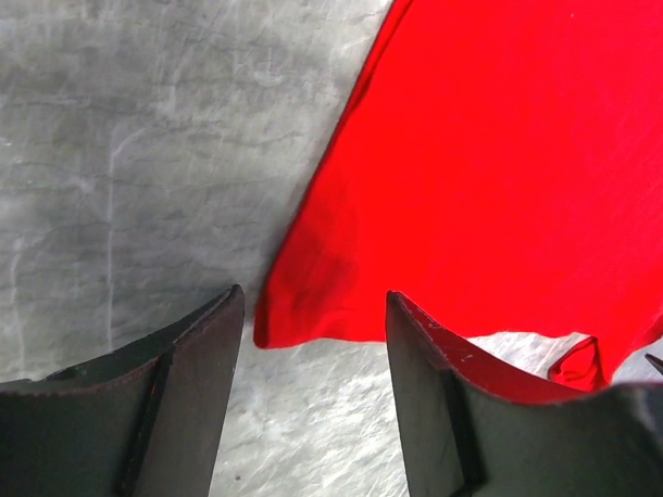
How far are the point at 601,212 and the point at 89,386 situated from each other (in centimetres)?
31.2

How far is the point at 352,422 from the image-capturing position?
231 mm

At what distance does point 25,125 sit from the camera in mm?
97

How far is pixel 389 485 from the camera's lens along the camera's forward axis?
0.293 m

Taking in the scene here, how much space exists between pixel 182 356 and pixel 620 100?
26.2cm

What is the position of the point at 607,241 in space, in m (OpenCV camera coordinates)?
(0.200, -0.005, 0.307)

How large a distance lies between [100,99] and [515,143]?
17.4cm

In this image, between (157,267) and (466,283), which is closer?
(157,267)

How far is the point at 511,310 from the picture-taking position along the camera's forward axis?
27.7cm

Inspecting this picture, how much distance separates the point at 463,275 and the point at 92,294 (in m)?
0.174

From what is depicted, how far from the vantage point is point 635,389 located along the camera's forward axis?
3.3 centimetres

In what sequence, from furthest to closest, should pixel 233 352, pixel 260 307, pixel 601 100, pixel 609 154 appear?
pixel 609 154
pixel 601 100
pixel 260 307
pixel 233 352

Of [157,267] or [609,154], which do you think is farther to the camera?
[609,154]

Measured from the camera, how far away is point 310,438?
0.216m

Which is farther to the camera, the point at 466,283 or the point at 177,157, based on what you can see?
the point at 466,283

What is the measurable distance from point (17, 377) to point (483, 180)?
0.193 meters

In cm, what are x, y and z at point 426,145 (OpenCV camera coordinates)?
(3.8, -4.1, 17.0)

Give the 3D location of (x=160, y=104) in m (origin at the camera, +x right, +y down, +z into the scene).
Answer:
(-0.045, -0.038, 0.111)

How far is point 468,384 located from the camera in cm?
6.7

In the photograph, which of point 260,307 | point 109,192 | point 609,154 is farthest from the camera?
point 609,154

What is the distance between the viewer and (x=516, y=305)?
27.7 cm

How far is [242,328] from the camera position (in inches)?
5.91

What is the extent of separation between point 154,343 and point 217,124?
64 millimetres
